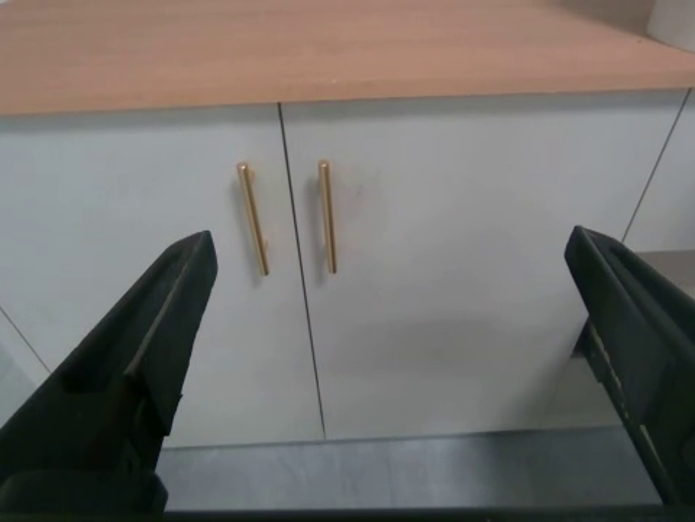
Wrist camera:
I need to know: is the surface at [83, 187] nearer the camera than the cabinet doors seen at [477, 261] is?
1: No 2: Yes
2: Yes
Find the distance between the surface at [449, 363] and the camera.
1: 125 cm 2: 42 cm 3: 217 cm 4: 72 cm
4: 72 cm
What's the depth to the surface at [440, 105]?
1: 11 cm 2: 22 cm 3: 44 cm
3: 44 cm
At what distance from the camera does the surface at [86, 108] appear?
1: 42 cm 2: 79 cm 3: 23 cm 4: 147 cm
1: 42 cm
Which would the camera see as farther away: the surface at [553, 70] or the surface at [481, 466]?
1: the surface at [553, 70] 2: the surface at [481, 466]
2: the surface at [481, 466]
